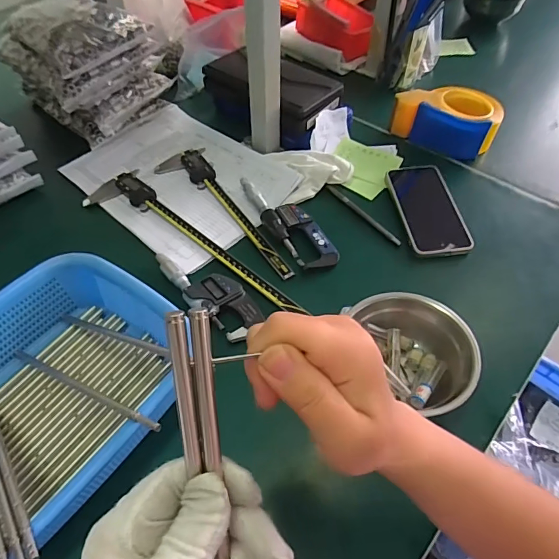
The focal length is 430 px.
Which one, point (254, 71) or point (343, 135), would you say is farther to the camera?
point (343, 135)

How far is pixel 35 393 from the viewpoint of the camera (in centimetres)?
41.9

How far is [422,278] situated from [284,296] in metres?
0.164

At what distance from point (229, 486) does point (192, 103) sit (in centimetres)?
68.0

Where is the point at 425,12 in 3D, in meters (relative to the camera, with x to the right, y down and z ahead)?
(0.210, -0.384, 0.657)

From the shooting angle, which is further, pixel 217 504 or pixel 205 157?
pixel 205 157

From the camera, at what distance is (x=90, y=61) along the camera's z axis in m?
0.581

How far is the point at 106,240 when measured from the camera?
0.564 meters

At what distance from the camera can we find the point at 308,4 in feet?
2.572

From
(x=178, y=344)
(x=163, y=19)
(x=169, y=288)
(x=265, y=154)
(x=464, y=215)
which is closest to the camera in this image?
(x=178, y=344)

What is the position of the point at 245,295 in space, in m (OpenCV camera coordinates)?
(-0.038, 0.020, 0.490)

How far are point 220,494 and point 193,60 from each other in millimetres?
664

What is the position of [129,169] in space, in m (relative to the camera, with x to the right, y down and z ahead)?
(-0.217, -0.158, 0.632)

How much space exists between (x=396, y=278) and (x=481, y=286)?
0.305 feet

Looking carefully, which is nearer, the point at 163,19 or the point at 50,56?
the point at 50,56

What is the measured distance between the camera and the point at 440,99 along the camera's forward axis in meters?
0.622

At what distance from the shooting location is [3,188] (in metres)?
0.581

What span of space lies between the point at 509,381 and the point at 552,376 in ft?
1.487

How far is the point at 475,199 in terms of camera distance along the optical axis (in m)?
0.586

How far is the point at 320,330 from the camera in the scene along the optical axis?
0.609ft

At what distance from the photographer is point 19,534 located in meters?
0.280

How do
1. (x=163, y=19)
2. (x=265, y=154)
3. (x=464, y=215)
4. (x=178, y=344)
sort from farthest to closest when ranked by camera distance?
(x=163, y=19) > (x=265, y=154) > (x=464, y=215) > (x=178, y=344)

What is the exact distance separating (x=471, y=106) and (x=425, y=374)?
1.365 feet
